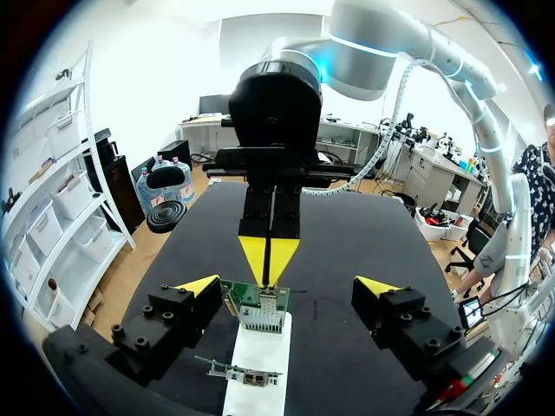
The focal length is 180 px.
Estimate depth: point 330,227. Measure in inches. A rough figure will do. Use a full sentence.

The camera sees point 330,227 at a depth of 18in.

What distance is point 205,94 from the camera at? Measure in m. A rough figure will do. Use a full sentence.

In camera coordinates, point 205,94 has a depth of 2.45m.

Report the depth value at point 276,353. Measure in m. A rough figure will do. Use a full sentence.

The camera sees point 276,353 at a depth of 0.21m.

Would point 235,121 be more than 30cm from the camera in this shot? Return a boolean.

false

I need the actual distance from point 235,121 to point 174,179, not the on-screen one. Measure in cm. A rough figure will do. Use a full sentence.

Point 174,179 lies at a distance from point 235,121 of about 125cm.

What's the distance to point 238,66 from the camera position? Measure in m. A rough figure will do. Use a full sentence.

Point 238,66 is at a depth of 2.16m.

